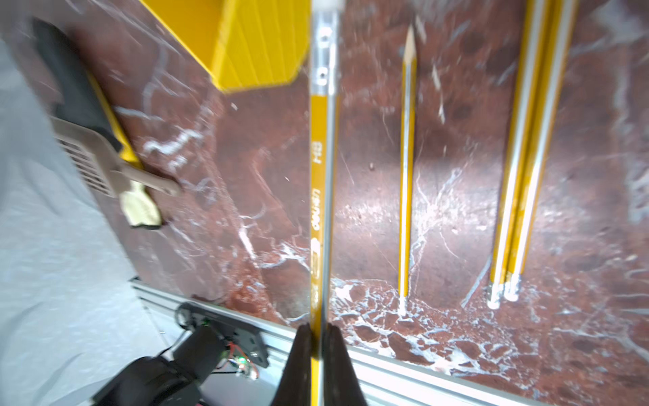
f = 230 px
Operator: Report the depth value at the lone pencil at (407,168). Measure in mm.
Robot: Somewhere near 144 mm.
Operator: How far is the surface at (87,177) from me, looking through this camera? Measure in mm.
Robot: 308 mm or so.
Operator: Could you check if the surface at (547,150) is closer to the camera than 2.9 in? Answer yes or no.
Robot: no
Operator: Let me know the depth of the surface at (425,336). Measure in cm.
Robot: About 19.1 cm from the camera.
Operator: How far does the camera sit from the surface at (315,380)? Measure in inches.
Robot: Roughly 3.2 in.
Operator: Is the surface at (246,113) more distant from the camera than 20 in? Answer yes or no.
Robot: no
